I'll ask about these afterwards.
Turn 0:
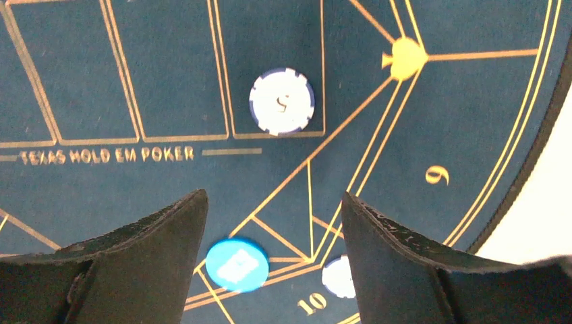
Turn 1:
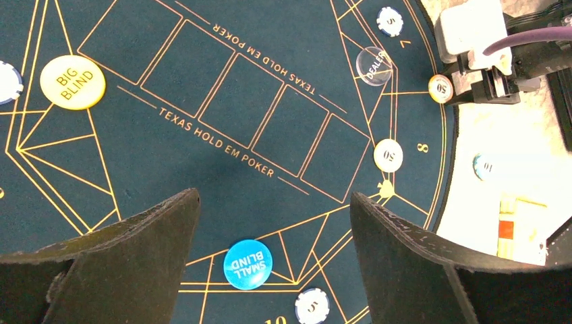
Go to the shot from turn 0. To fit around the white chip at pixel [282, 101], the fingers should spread 3.9cm.
